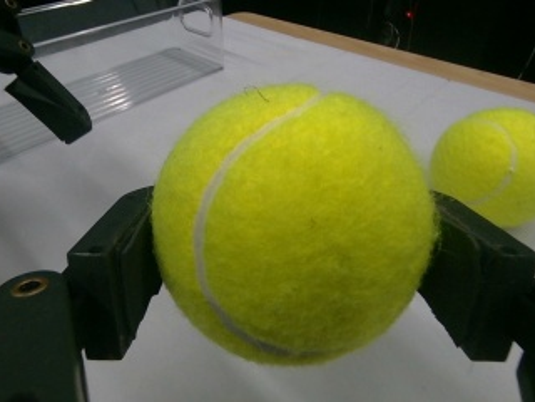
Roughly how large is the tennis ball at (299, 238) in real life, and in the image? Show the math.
Real span ≈ 4.9 cm
Edges: (229, 98), (354, 349)
Span in the image = √((354 − 229)² + (349 − 98)²) = 280 px
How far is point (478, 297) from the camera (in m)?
0.065
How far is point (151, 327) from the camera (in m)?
0.170
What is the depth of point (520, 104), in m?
0.323
